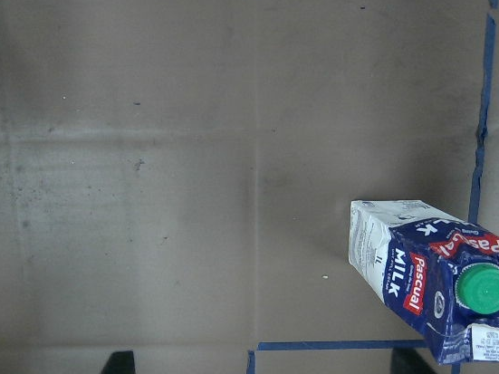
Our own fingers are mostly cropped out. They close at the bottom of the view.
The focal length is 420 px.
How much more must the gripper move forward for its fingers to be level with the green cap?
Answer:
About 10.4 cm, forward only.
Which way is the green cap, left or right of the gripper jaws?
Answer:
The green cap? right.
